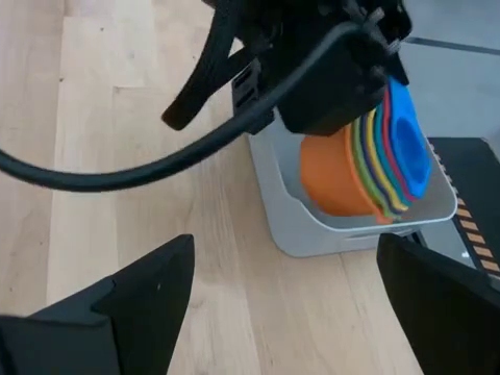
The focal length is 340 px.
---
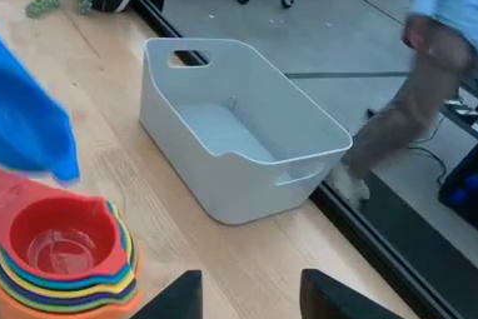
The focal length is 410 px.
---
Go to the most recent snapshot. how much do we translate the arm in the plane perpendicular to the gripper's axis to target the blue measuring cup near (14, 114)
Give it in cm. left by 10.3 cm; up by 3.4 cm
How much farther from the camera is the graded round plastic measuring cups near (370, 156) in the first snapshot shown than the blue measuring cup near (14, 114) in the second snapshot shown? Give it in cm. 3.2 cm
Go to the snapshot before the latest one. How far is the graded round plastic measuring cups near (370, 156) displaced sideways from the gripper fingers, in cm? right by 6.7 cm
